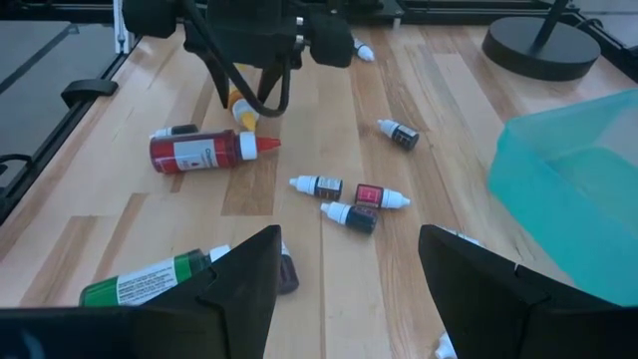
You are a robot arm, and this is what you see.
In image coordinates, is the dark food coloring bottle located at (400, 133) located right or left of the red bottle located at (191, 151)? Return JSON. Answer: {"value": "right"}
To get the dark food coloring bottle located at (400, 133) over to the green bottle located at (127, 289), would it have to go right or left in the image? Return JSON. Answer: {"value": "left"}
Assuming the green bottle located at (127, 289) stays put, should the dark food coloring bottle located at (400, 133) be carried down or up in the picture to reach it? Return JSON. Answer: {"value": "down"}
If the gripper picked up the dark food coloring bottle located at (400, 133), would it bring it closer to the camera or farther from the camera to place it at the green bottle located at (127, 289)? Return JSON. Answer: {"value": "closer"}
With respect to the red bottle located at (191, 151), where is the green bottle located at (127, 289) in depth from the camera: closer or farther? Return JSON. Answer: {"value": "closer"}
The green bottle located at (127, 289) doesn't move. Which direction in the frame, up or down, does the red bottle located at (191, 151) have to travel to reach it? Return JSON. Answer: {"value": "down"}
